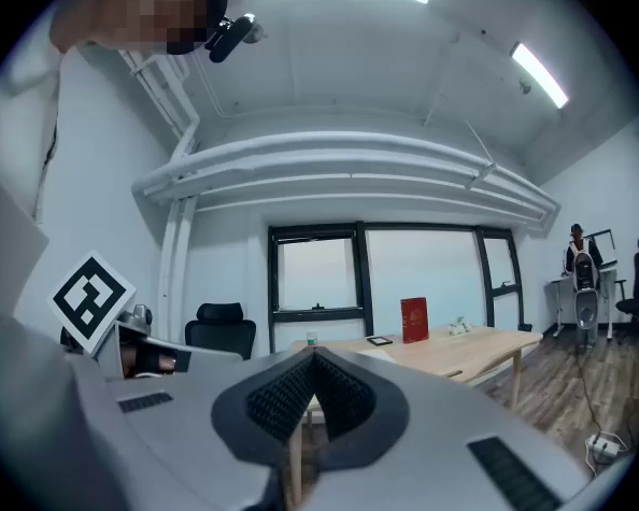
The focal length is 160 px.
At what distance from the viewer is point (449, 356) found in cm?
55.4

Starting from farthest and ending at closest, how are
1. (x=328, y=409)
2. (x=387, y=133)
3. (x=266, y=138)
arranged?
(x=387, y=133)
(x=266, y=138)
(x=328, y=409)

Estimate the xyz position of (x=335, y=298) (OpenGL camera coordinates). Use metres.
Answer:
(0.149, -0.406, -1.498)

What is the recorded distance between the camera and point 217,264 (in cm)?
124.8

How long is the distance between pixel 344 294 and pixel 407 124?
2.079m

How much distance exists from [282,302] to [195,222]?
1188mm

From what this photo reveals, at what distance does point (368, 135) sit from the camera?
3.001ft

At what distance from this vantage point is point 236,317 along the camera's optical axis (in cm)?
106.1

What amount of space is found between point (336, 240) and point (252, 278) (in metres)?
0.871

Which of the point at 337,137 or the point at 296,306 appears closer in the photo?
the point at 337,137

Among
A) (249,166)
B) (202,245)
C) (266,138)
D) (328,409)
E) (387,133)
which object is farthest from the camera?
(387,133)

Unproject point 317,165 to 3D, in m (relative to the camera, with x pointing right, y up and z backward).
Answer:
(-0.008, 0.658, -1.107)

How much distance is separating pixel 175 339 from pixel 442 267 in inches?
102.03

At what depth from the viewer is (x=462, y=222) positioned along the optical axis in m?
1.565

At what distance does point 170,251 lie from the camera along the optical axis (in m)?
1.068

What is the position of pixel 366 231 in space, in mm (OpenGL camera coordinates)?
(484, 247, -1650)

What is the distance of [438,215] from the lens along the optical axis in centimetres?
145.5

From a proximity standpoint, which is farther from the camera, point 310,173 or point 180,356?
point 310,173

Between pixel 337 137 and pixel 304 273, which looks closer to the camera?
pixel 337 137

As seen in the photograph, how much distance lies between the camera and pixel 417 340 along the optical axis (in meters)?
0.837

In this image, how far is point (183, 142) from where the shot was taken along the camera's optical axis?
3.331 ft

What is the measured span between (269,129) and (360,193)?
1.163 m

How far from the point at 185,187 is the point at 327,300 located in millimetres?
1633
